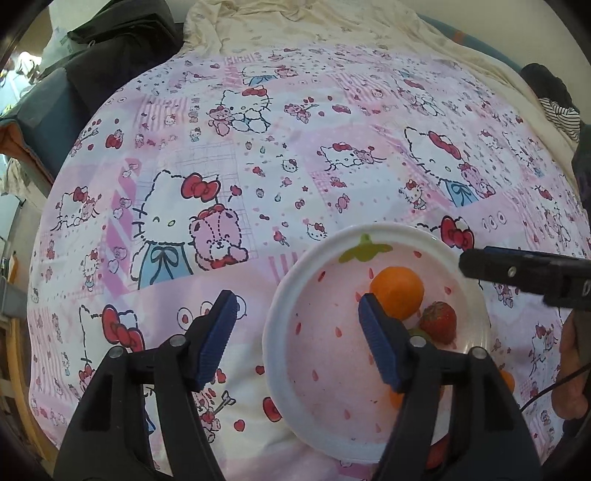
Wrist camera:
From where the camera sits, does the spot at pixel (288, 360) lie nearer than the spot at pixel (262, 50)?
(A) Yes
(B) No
(A) Yes
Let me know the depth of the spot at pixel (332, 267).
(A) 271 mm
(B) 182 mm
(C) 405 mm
(B) 182 mm
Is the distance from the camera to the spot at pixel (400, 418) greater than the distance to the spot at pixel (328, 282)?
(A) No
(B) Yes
(A) No
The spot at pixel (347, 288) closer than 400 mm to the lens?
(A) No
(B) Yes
(B) Yes
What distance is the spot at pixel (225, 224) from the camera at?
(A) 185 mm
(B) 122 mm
(A) 185 mm
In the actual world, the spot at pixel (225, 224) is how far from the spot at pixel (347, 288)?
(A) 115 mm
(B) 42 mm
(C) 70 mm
(A) 115 mm
